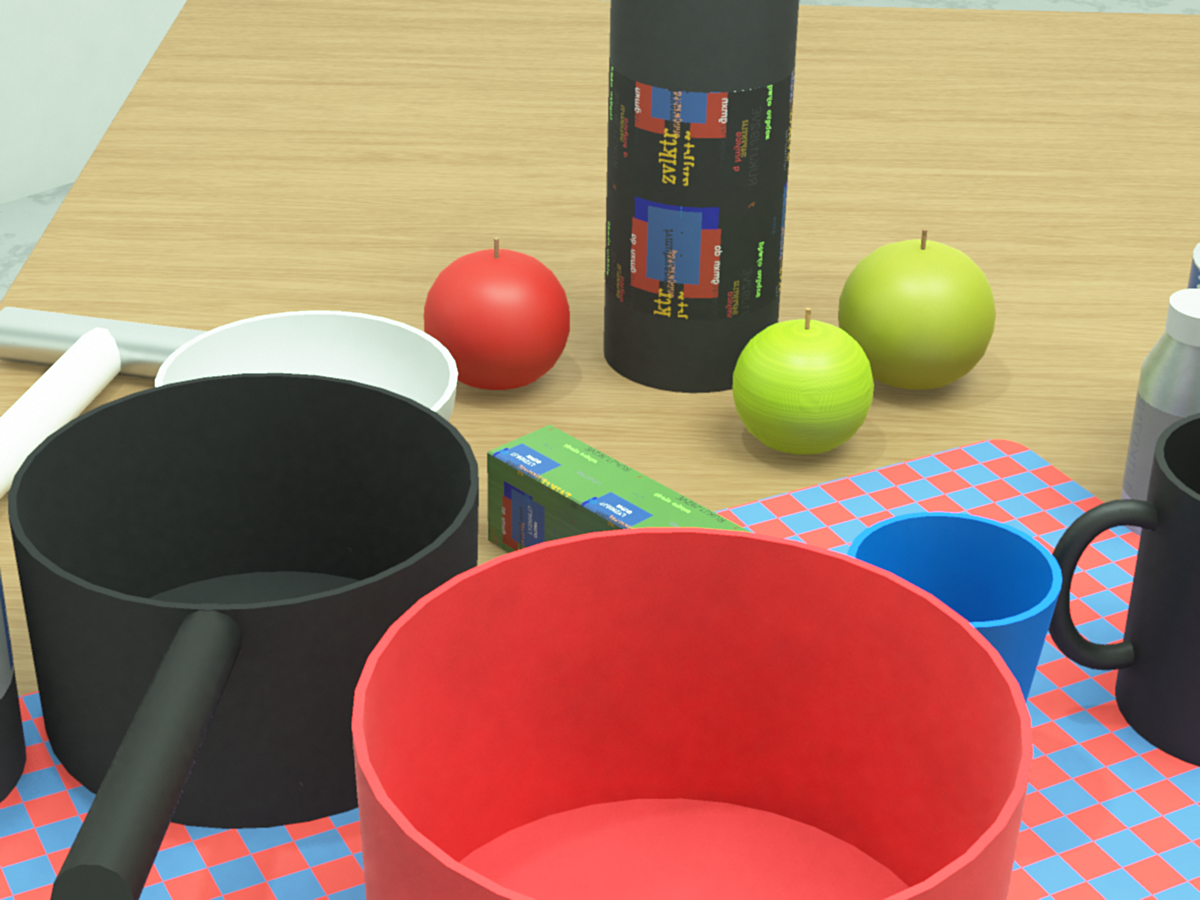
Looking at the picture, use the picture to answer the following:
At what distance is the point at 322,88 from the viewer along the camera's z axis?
55.63 inches

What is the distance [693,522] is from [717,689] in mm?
123

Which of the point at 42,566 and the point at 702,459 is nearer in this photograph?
the point at 42,566

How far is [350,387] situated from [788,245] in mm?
422

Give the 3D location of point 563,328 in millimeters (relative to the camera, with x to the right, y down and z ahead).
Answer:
(-18, -58, 1029)

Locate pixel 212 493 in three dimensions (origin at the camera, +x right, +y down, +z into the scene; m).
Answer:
(-0.158, 0.018, 0.872)

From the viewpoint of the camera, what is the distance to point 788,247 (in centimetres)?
120.3

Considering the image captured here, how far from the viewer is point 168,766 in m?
0.61

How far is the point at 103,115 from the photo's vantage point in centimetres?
333.1

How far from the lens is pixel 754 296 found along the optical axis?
1.03 meters

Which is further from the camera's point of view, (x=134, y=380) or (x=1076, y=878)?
(x=134, y=380)

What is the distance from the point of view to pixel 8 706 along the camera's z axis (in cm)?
76.2

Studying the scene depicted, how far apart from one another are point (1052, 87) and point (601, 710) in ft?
2.71

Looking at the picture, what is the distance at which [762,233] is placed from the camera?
3.347 feet

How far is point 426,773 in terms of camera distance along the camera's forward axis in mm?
703

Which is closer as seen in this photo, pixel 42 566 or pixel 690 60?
pixel 42 566

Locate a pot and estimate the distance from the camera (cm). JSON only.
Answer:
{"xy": [225, 533], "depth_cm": 88.2}

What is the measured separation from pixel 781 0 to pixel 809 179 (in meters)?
0.33
